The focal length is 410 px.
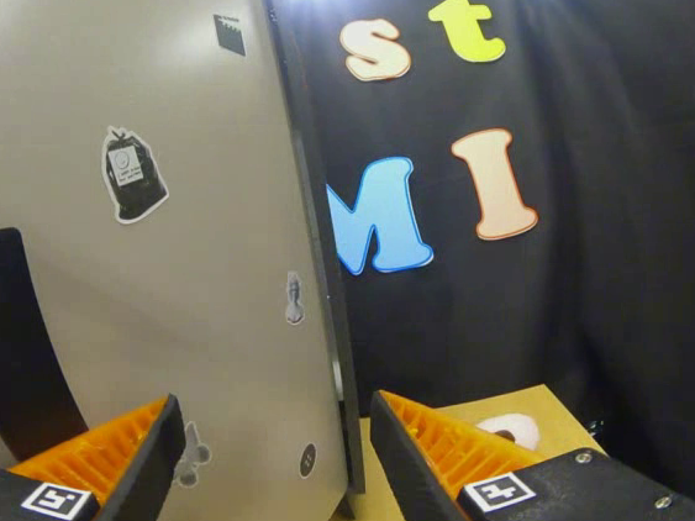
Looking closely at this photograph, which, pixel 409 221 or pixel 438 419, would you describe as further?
pixel 409 221

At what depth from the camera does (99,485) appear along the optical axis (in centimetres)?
7.6

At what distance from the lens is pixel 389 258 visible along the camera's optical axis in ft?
2.989

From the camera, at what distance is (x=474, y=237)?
2.998ft

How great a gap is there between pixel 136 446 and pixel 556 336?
104.1 cm

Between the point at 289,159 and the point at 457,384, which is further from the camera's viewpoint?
the point at 457,384

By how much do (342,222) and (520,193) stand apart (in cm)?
45.4

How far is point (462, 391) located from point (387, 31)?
42.30 inches

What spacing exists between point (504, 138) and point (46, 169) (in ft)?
3.237

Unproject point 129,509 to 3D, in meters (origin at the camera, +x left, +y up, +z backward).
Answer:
(0.051, -0.077, -0.072)

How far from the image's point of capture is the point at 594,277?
0.857 m

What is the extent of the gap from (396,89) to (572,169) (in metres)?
0.511

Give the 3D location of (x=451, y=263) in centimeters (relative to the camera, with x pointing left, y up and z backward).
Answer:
(-24.6, -1.2, -91.4)

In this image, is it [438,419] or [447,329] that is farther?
[447,329]

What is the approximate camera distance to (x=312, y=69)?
90.9cm

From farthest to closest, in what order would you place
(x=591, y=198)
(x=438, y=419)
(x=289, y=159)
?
(x=591, y=198)
(x=289, y=159)
(x=438, y=419)

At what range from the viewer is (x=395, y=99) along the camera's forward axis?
906 mm

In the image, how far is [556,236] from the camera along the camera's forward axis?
909 mm

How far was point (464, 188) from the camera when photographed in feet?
2.987

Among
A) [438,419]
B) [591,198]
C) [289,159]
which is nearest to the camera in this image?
[438,419]

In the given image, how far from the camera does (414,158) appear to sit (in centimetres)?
91.0

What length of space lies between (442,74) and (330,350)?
857mm

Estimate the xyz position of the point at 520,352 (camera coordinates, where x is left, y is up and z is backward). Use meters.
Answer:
(-0.451, -0.271, -0.928)
